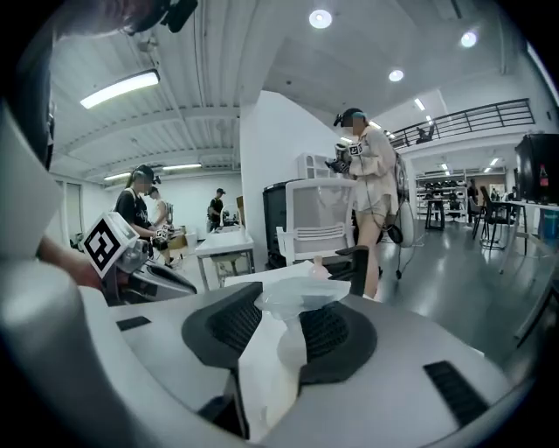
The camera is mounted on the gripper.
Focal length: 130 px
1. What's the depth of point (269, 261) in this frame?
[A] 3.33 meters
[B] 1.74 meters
B
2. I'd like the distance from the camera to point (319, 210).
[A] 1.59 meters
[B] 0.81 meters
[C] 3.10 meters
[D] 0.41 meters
B
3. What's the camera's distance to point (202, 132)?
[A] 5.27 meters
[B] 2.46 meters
B
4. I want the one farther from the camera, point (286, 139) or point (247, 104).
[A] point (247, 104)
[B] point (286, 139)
B
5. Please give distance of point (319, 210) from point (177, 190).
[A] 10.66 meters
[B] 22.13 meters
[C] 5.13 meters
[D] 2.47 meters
C
